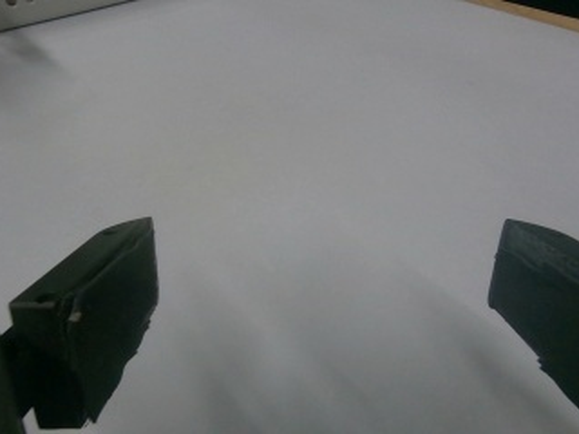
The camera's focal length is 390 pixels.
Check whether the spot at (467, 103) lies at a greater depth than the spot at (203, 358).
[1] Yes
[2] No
[1] Yes
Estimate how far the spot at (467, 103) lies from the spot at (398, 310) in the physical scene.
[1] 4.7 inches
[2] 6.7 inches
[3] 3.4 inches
[2] 6.7 inches
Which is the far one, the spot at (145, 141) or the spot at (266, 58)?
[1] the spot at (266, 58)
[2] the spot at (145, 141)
[1] the spot at (266, 58)
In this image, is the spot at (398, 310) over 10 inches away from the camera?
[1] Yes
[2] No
[2] No
